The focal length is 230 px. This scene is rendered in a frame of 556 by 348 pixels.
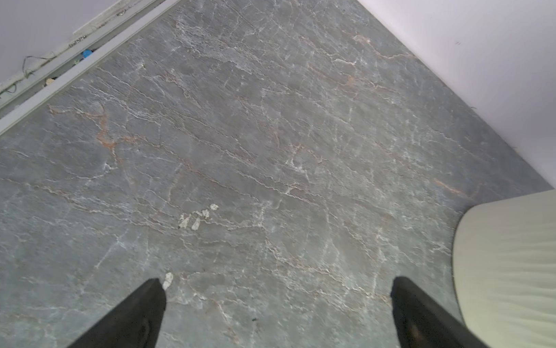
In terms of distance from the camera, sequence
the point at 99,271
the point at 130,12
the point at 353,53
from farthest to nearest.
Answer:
the point at 353,53 > the point at 130,12 > the point at 99,271

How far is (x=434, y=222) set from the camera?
1.062ft

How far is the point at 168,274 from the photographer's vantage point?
195mm

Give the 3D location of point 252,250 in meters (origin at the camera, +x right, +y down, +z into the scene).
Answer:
(-0.025, 0.068, 0.226)

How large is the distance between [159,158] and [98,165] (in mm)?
48

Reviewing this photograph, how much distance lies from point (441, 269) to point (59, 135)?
437 mm

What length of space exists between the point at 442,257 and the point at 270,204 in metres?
0.245

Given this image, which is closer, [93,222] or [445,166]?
[93,222]

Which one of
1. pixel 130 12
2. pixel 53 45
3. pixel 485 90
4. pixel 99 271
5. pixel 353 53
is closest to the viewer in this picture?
pixel 99 271

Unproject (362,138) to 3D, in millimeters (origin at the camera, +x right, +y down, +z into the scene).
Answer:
(113, -45, 313)

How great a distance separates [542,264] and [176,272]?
0.348m

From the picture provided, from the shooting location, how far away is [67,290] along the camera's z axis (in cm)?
17.0

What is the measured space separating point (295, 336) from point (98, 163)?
22.9cm

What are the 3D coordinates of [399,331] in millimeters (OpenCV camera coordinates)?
(47, 57, 93)

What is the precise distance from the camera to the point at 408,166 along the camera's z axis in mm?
333

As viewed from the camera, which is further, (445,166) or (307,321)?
(445,166)

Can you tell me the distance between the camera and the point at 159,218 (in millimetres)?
203

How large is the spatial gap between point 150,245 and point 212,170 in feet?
0.265

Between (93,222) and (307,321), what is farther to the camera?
(307,321)

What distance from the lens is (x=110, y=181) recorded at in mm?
196

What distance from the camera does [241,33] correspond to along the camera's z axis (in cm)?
28.3

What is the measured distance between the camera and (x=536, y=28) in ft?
1.121

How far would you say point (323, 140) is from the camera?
0.289 meters
